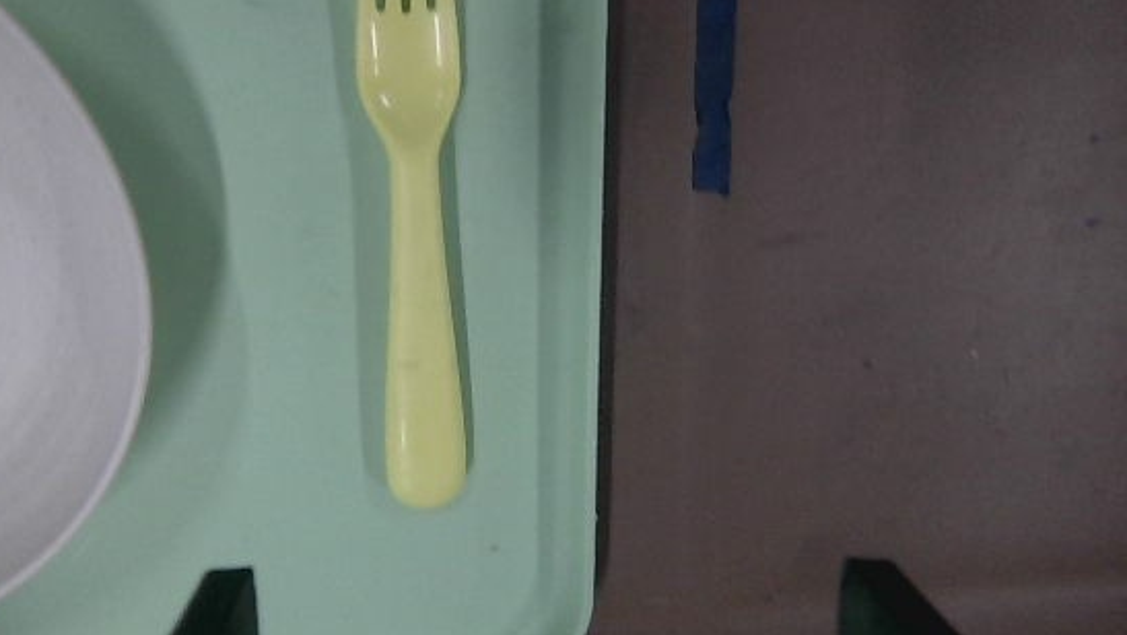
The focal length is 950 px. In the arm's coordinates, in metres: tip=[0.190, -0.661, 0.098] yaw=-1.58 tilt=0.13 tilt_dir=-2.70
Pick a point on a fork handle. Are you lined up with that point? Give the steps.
Fork handle: at (423, 396)
Spot straight below the gripper: (494, 375)
Error right in the image ≈ -0.020 m
Error up in the image ≈ -0.003 m
Image right, in the arm's axes = (cos(yaw), sin(yaw)) = (cos(-1.58), sin(-1.58)) = (-0.009, -1.000)
Image up, in the arm's axes = (-sin(yaw), cos(yaw)) = (1.000, -0.009)
Move = error right * image right + error up * image up = -0.020 * (-0.009, -1.000) + (-0.003) * (1.000, -0.009) = (-0.003, 0.020) m
New position = tip + move = (0.190, -0.661) + (-0.003, 0.020) = (0.187, -0.641) m
Distance to move = sqrt((-0.003)^2 + 0.020^2) = 0.02022 m
Lined up (within 0.02 m)? 0.02022 >= 0.02, so no
